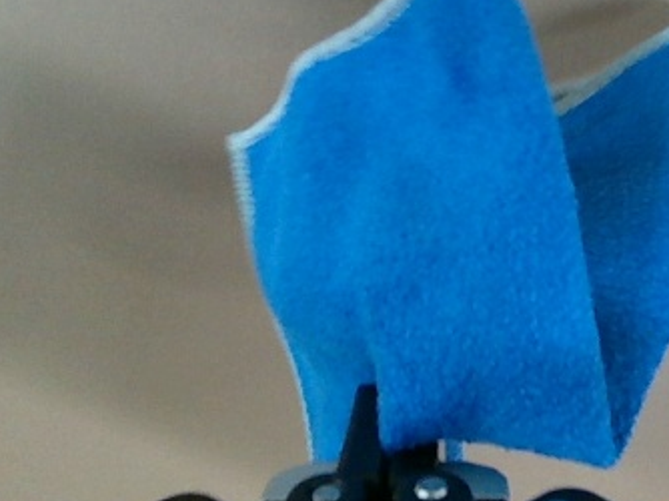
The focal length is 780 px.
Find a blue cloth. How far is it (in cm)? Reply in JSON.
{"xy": [479, 239], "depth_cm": 13.8}
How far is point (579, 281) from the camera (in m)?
0.138
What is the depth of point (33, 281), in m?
0.329
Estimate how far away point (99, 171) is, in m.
0.310
